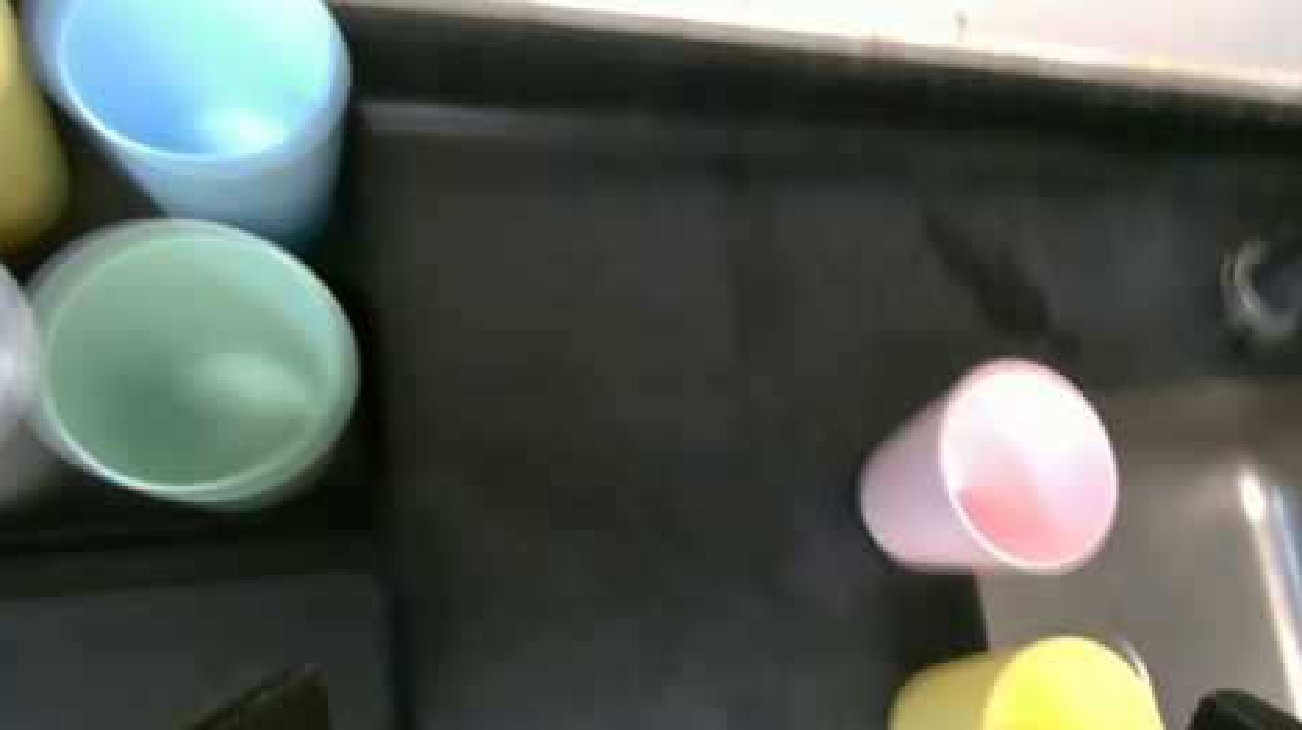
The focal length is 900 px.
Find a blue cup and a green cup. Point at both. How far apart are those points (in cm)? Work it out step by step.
Blue cup: at (204, 87), depth ≈ 28.5 cm
Green cup: at (192, 359), depth ≈ 26.6 cm
Gap across the image ≈ 8.9 cm
Depth gap = 28.5 − 26.6 = 1.9 cm
Total distance = √(gap across the image² + depth gap²) = √(8.9² + 1.9²) = 9.1 cm
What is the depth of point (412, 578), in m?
0.33
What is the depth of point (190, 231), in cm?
24.6
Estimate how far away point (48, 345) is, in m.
0.23
